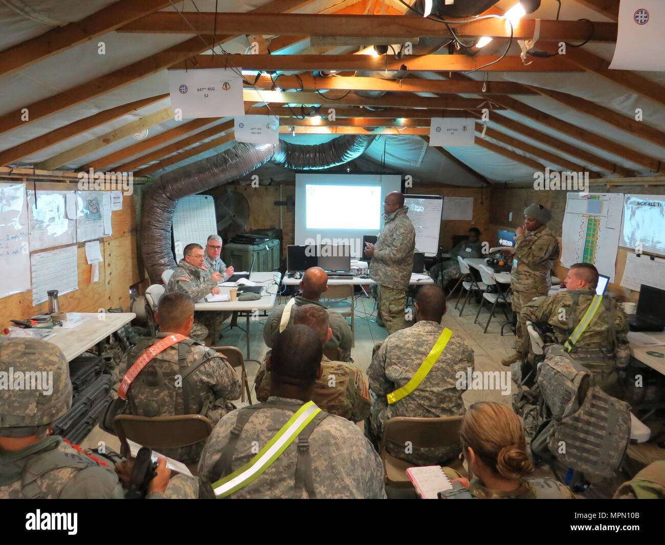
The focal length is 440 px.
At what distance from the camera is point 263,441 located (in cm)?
127

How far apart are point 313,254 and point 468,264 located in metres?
2.65

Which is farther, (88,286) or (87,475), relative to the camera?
(88,286)

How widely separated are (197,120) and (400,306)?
3181mm

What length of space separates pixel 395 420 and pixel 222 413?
90 centimetres

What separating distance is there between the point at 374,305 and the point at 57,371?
6.06 m

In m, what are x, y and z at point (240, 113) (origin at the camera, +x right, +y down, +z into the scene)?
(-0.65, -1.12, 3.06)

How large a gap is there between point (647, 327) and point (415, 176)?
5.66m

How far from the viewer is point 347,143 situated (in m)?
7.16

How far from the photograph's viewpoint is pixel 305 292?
125 inches

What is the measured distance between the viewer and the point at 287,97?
14.7 ft

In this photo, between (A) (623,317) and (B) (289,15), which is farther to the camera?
(A) (623,317)

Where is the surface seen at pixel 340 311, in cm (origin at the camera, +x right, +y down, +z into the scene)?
(9, 46, 517)

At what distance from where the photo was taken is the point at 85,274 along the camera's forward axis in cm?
475

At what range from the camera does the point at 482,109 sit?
448cm

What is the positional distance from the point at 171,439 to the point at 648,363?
10.2 ft

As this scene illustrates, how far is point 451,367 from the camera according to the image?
7.12 feet

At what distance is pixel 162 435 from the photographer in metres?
1.99

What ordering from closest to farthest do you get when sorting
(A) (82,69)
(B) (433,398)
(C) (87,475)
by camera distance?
1. (C) (87,475)
2. (B) (433,398)
3. (A) (82,69)

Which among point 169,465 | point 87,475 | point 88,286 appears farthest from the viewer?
point 88,286

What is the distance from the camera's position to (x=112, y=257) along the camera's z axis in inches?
215

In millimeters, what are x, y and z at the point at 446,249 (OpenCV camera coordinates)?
(2337, -473, 8945)

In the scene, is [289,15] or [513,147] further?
[513,147]
